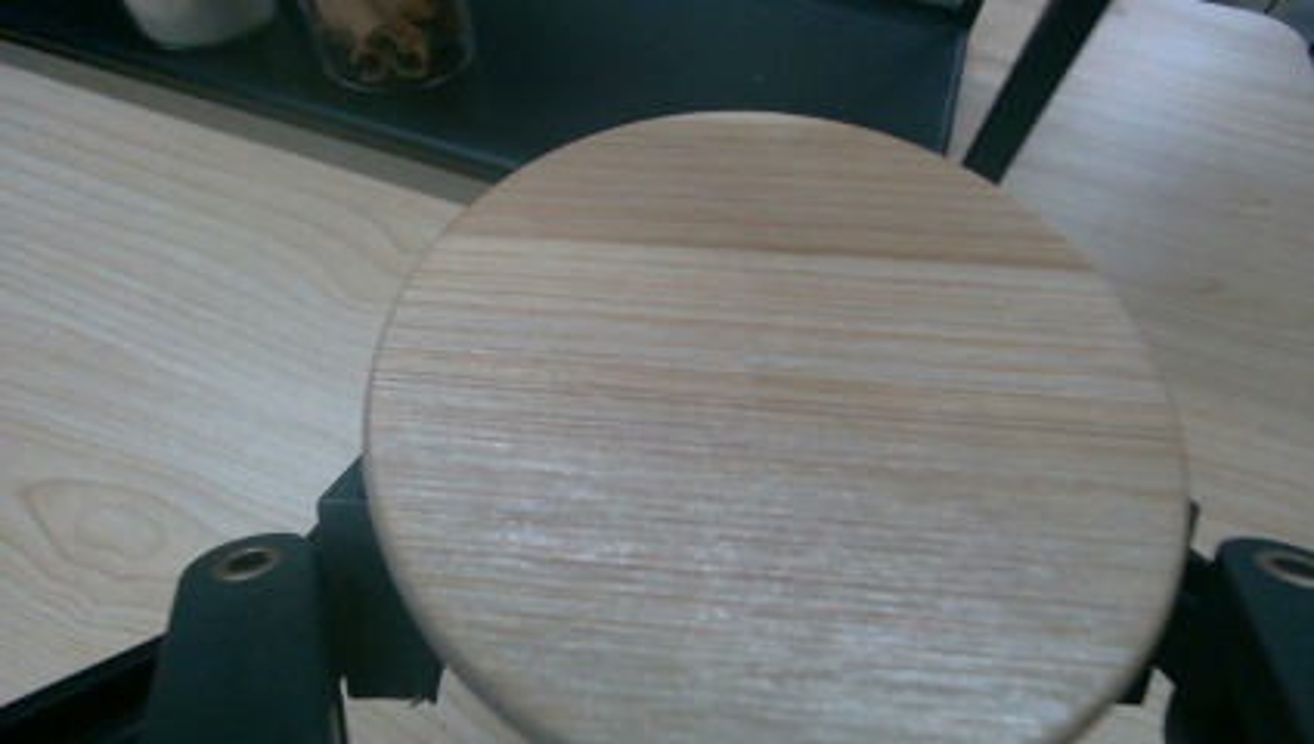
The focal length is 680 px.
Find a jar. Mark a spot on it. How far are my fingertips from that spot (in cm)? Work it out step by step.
Where the fingertips would meet: pixel (709, 410), depth ≈ 11.2 cm
Jar: pixel (395, 44), depth ≈ 26.2 cm
Forward = object depth - fingertip depth = 26.2 - 11.2 = 15.0 cm
Right of the fingertips ≈ -11.1 cm
Down from the fingertips ≈ -13.4 cm
Straight-line distance = √(forward² + right² + down²) = √(15.0² + (-11.1)² + (-13.4)²) = 23.0 cm
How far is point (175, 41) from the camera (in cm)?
28.0
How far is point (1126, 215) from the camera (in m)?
0.272
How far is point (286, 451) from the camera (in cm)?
19.6
